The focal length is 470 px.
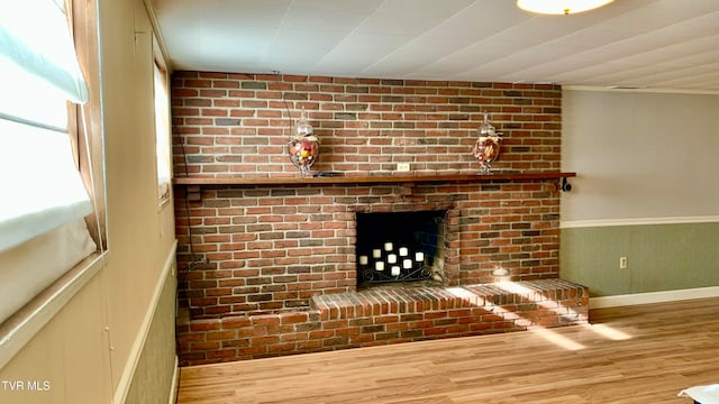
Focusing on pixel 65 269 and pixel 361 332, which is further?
pixel 361 332

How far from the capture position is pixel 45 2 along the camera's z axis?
825 mm

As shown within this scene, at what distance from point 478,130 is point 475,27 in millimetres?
1807

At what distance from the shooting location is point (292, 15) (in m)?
2.30

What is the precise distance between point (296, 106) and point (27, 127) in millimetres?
3155

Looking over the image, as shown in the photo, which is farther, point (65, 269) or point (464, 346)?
point (464, 346)

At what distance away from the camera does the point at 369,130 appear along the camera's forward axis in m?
3.99

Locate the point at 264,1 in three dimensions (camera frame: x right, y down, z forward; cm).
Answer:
(-43, -90, 212)

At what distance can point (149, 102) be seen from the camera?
6.96 ft

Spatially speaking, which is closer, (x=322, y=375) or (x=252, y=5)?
(x=252, y=5)

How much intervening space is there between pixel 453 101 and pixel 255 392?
2.81m

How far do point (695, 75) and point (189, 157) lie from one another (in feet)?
13.7

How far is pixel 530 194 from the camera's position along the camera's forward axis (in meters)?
4.40

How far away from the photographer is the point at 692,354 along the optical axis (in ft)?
11.6

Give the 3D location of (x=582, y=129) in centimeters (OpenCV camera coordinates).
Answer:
(213, -69, 452)

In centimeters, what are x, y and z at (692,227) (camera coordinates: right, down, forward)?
(348, 26, 495)

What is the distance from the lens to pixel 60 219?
0.76m

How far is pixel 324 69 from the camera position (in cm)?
357

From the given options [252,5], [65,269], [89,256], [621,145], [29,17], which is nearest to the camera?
[29,17]

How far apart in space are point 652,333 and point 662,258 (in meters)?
1.26

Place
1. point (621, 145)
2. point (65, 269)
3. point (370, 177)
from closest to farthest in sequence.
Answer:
point (65, 269), point (370, 177), point (621, 145)

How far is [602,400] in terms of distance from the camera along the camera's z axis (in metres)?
2.84

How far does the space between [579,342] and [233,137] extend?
125 inches
